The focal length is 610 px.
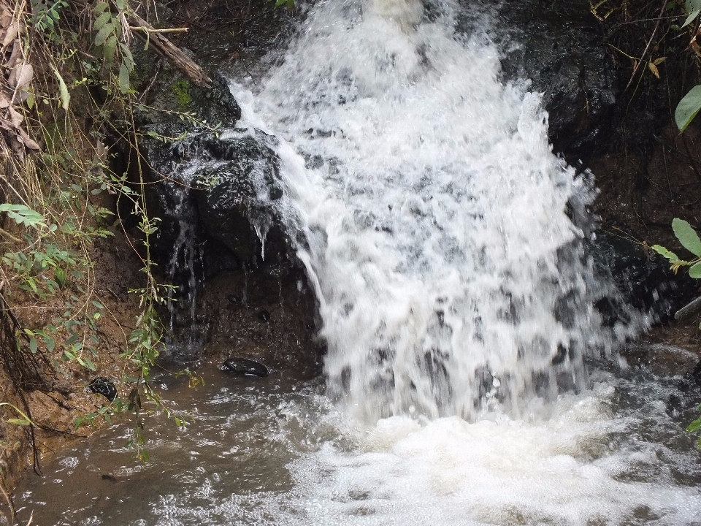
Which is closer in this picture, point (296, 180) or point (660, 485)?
point (660, 485)

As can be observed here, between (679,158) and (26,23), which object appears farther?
(679,158)

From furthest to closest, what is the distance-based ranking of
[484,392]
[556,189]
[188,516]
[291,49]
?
[291,49] > [556,189] > [484,392] > [188,516]

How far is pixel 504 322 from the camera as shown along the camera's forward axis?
11.3 ft

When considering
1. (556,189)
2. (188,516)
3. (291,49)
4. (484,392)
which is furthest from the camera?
(291,49)

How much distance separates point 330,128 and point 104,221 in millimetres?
1547

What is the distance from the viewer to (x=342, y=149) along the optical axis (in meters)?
3.92

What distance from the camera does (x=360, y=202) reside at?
3.66 metres

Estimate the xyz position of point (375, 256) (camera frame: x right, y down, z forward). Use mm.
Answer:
(146, -36, 3504)

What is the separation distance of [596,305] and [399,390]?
1.43 m

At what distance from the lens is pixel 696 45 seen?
10.5 feet

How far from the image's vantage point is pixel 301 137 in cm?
398

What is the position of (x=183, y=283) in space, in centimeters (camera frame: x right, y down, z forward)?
(-101, 13, 367)

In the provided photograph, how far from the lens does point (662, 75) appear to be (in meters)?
4.00

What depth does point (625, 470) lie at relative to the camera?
2576mm

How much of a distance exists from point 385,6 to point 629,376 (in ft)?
10.3

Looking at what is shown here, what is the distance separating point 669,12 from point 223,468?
379 centimetres

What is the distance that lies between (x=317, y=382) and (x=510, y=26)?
9.63 feet

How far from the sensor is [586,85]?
398 centimetres

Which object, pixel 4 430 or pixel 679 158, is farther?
pixel 679 158

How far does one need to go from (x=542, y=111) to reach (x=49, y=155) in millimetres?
2956

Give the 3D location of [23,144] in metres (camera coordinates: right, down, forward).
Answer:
(-1.30, -0.47, 2.40)

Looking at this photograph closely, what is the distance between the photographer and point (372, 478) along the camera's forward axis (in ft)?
8.37
